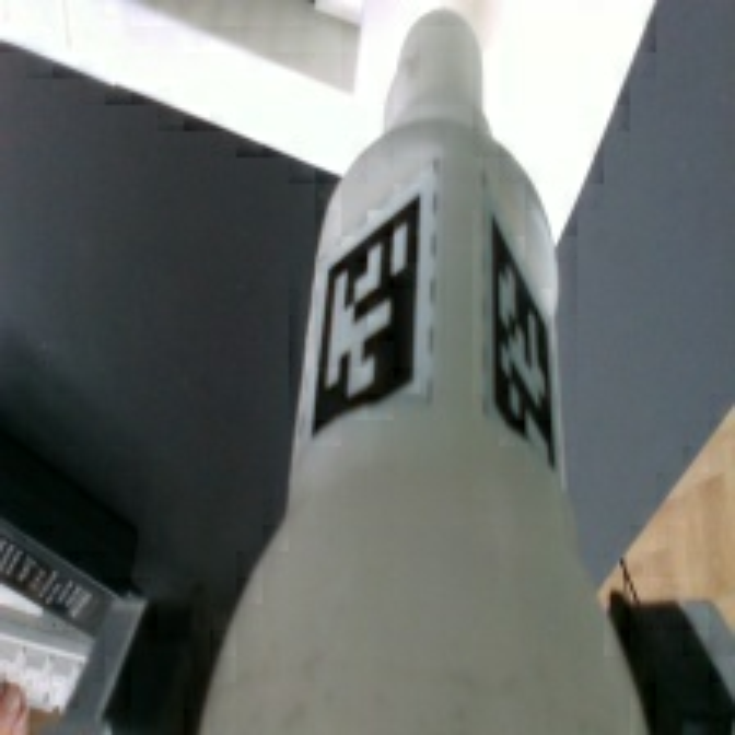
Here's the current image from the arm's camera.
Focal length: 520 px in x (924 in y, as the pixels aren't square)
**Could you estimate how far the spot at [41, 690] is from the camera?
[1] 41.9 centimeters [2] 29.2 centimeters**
1

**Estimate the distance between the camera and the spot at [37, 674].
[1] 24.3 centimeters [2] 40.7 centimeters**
2

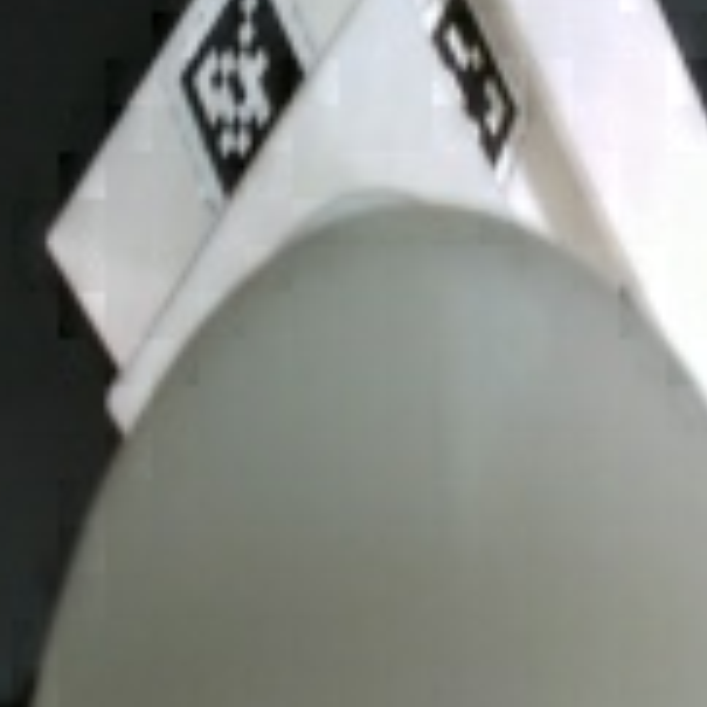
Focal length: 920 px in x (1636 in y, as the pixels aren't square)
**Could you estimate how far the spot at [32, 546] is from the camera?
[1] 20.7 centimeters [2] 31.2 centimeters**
1

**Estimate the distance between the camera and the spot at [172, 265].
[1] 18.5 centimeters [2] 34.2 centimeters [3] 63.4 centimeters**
1

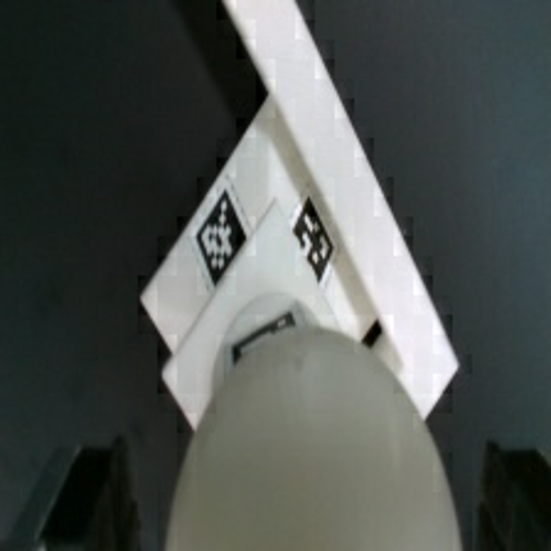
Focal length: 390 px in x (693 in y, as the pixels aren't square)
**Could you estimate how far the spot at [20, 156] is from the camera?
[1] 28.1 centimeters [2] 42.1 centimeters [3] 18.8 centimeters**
3

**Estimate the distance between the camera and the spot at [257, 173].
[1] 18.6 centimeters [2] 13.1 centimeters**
1

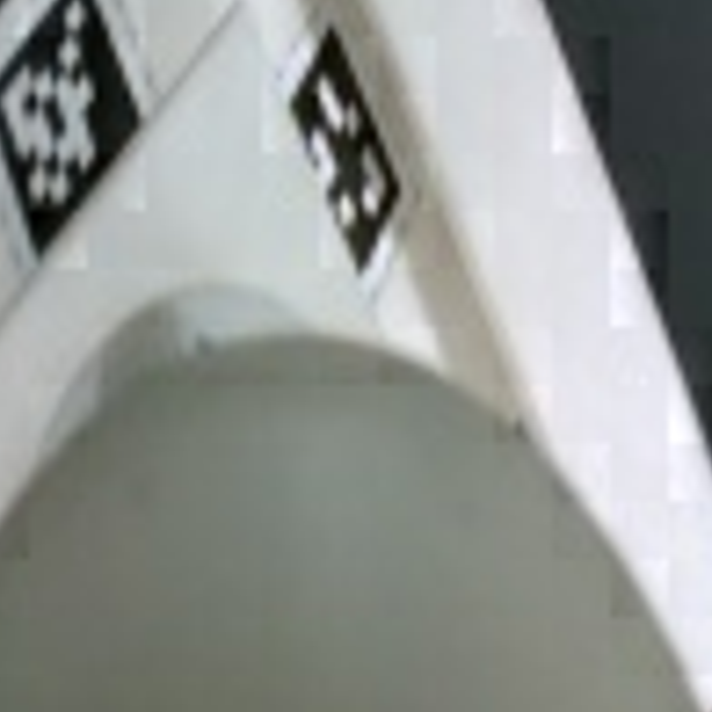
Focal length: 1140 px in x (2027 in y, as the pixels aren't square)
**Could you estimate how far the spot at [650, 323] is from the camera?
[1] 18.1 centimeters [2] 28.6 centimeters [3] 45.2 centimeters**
1

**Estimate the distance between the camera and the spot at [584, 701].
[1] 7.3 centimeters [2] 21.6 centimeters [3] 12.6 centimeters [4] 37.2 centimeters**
1

